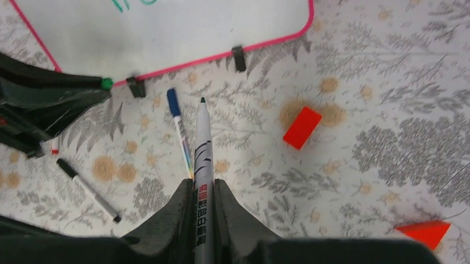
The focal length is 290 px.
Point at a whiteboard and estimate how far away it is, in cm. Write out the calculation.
Pixel: (120, 32)
Edges: (34, 33), (302, 33)
Span in the image = 302 - 34 = 268 px
Real span ≈ 34.5 cm
Distance = focal length * real span / span in the image = 290 * 34.5 / 268 = 37.3 cm
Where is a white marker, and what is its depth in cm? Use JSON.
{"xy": [203, 214], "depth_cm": 11.7}
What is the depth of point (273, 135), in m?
0.384
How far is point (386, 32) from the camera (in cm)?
35.7
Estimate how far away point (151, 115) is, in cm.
43.1
